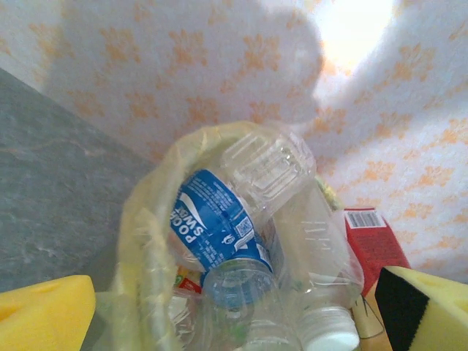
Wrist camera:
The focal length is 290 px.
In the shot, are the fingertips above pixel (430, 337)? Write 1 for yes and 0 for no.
1
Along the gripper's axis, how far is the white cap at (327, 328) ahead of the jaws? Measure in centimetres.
5.9 cm
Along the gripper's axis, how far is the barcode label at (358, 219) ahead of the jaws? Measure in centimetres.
14.8 cm
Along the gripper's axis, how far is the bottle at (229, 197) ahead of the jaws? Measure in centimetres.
9.9 cm
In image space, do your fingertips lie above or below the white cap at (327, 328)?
above
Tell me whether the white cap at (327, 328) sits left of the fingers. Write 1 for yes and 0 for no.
0
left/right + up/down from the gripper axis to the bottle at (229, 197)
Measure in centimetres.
0.3 cm to the left, 2.6 cm down
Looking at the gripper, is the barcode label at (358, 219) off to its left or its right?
right
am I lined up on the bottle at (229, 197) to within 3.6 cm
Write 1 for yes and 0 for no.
1
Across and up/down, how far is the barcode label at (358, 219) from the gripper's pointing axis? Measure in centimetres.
11.2 cm to the right, 7.5 cm down
